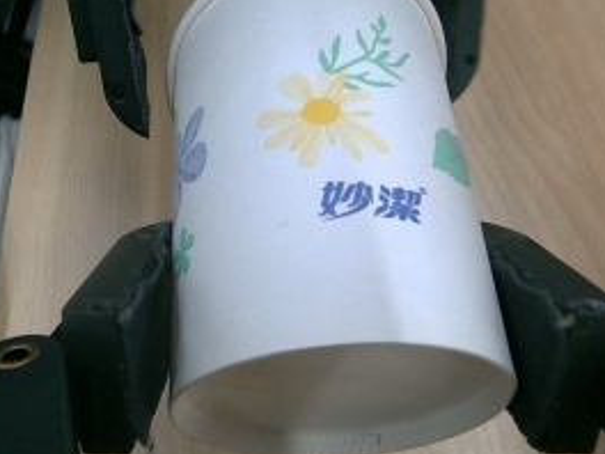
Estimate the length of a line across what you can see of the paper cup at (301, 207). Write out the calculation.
Physical size ≈ 5.0 cm
Endpoints: (178, 208), (474, 206)
Apparent size = √((474 − 178)² + (208 − 206)²) = 296 px
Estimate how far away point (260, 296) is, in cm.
6.9
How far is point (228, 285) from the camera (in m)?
0.072
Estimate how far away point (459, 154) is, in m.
0.087
